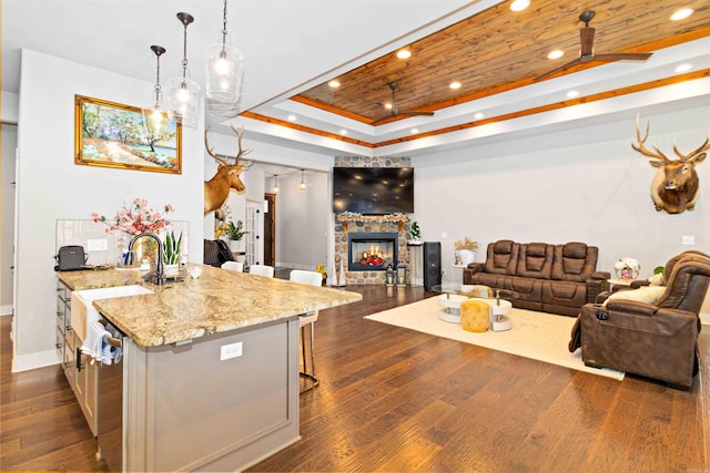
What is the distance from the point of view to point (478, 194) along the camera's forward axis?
7129mm

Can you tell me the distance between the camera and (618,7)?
3.27 metres

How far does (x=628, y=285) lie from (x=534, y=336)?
1668 mm

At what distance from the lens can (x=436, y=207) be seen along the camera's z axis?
7.79 metres

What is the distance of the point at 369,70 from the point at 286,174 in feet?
22.6

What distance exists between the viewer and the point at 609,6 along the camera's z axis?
325 centimetres

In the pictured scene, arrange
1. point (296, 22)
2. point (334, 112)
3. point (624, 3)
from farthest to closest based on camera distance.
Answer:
point (334, 112)
point (624, 3)
point (296, 22)

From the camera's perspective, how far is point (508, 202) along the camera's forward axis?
22.0 feet

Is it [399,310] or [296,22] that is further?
[399,310]

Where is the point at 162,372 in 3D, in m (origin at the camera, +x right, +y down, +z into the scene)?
(-0.86, 0.61, 1.57)

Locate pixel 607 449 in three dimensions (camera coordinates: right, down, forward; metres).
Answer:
(1.49, 1.26, 2.07)

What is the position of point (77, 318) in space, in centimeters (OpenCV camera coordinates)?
(-163, 48, 205)

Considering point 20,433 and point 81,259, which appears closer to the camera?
point 20,433

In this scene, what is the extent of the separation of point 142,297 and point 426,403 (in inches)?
81.2

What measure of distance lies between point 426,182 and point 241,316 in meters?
6.85

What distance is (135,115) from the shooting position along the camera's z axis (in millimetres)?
3756

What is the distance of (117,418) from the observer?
163 centimetres

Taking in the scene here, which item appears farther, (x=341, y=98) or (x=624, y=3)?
(x=341, y=98)

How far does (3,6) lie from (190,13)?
4.41 ft

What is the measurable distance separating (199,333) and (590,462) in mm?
2190

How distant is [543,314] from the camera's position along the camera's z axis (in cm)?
530

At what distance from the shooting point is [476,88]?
5281 mm

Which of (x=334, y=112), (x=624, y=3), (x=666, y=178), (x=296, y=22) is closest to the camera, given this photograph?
(x=296, y=22)
